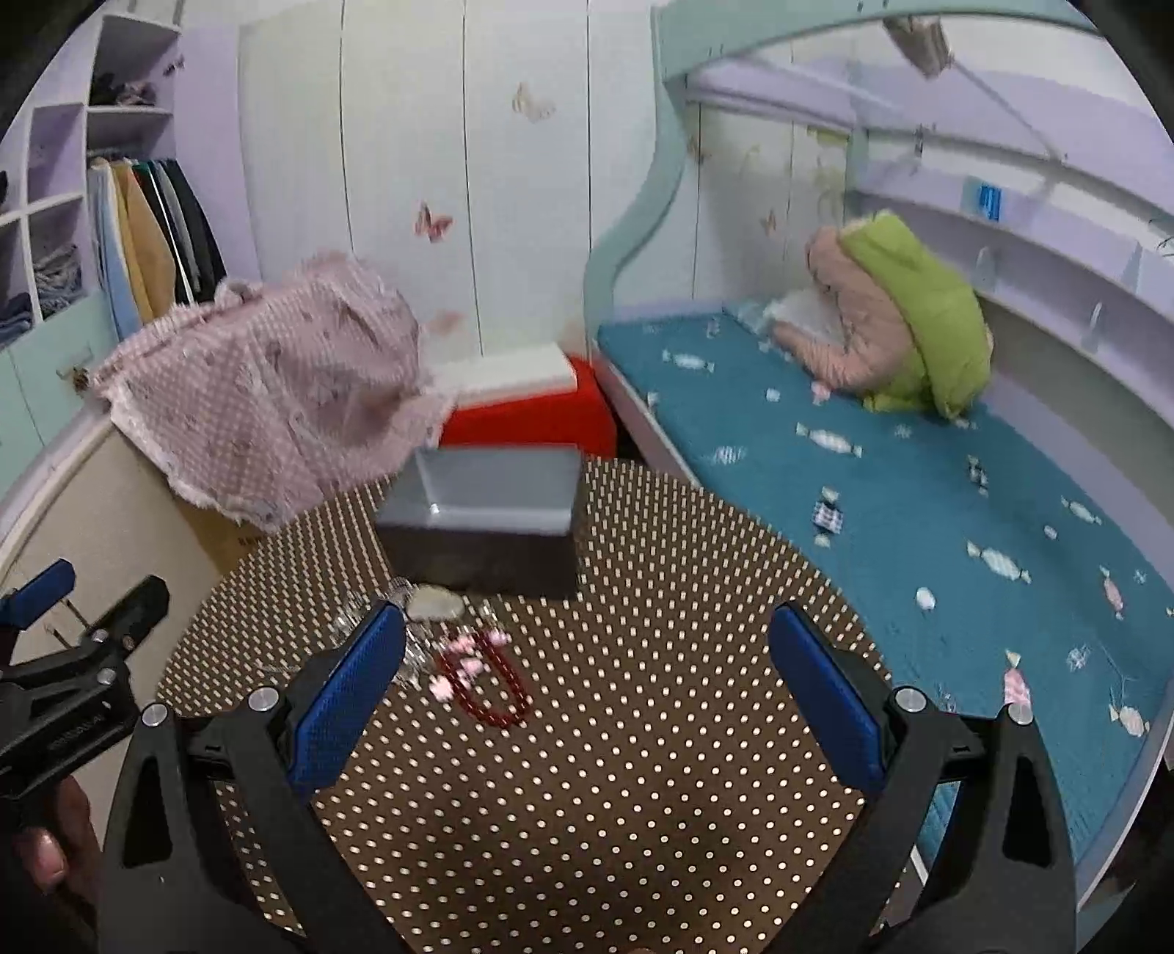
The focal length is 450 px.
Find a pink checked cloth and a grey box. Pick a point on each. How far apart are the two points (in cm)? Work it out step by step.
Pink checked cloth: pixel (271, 398), depth ≈ 69.5 cm
Grey box: pixel (467, 518), depth ≈ 28.9 cm
Difference across the image ≈ 54.6 cm
Depth difference = 69.5 - 28.9 = 40.6 cm
Total distance = sqrt(difference across the image^2 + depth difference^2) = sqrt(54.6^2 + 40.6^2) = 68.0 cm
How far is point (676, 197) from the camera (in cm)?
134.6
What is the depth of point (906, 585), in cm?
61.2
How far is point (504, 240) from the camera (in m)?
1.329
